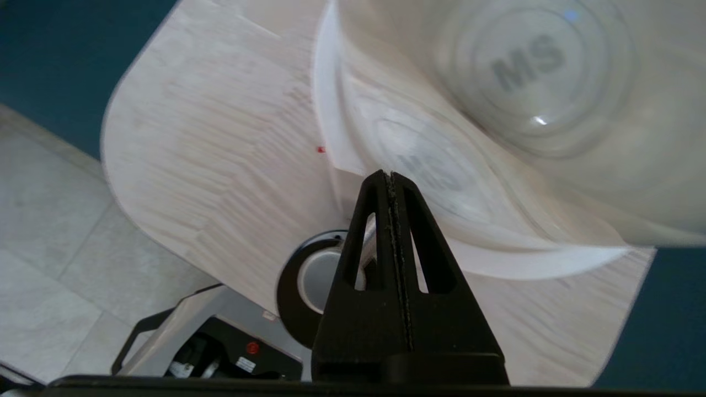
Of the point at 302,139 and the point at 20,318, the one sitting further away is the point at 20,318.
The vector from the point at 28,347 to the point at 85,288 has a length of 26.2 cm.
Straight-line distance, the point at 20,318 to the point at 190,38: 136.6 cm.
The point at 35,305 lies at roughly 121.8 cm from the camera.
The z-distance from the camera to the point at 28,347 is 119.7 cm.
